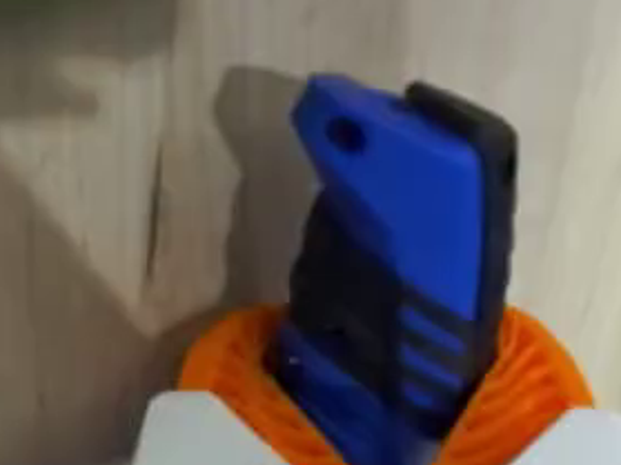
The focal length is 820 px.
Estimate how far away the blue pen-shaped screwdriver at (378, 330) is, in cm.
17.1
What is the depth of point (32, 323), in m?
0.165
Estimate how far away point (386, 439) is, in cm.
16.6
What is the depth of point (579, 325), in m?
0.301
